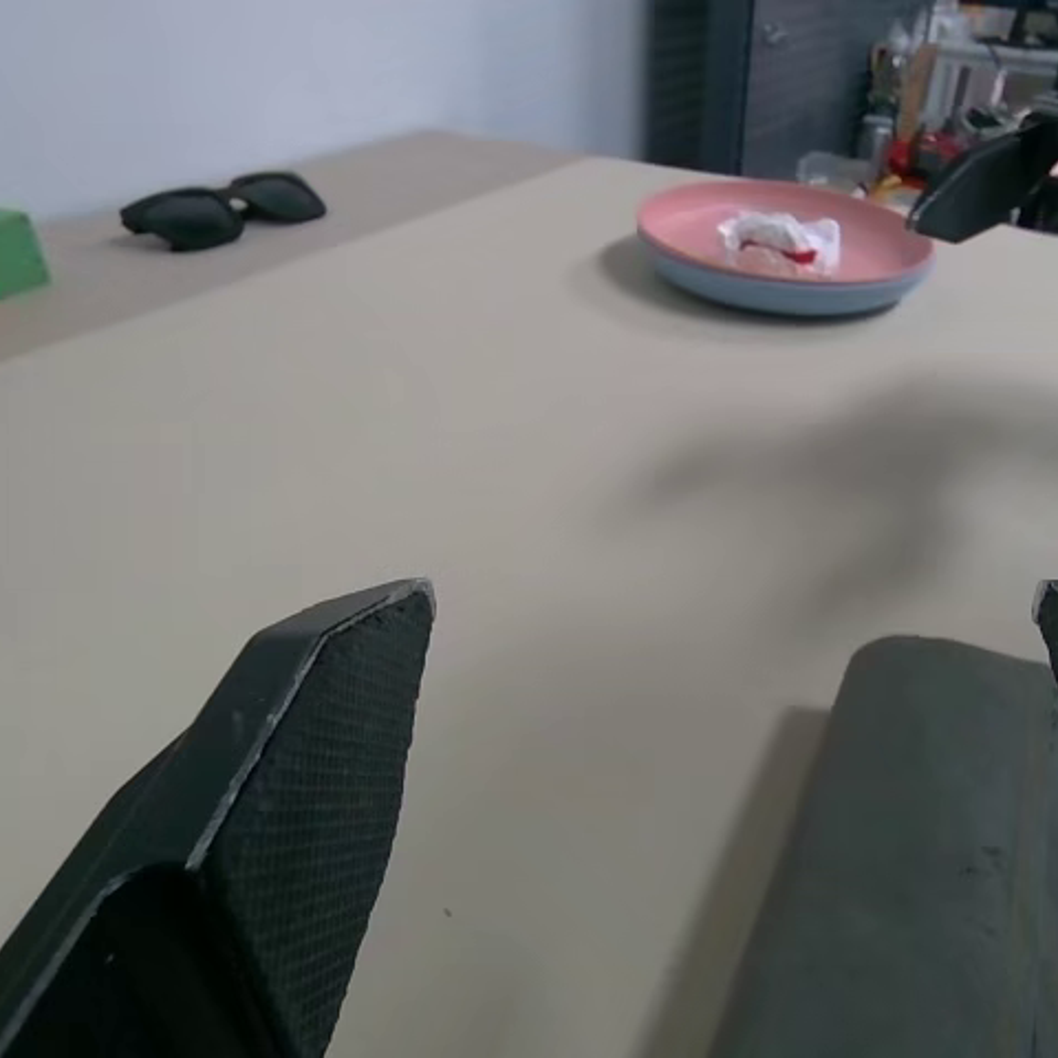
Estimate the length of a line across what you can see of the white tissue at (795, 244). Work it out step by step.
Actual size ≈ 7.6 cm
Endpoints: (723, 239), (839, 247)
Apparent size = sqrt((839 - 723)^2 + (247 - 239)^2) = 116 px
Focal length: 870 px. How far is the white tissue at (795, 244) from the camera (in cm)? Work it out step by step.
Depth = focal length * actual size / apparent size = 870 * 7.6 / 116 = 57.0 cm
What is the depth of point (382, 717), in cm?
8.6
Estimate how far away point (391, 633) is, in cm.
9.0
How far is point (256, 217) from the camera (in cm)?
63.0
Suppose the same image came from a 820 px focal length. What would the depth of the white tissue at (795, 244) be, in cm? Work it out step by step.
Depth = focal length * actual size / apparent size = 820 * 7.6 / 116 = 53.7 cm
